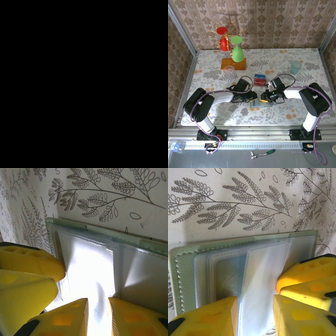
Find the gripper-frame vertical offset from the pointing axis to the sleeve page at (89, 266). 0.6 inches up.
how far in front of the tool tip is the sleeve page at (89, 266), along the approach Around 1.0 inches.
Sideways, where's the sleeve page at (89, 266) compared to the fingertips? 0.3 inches left.
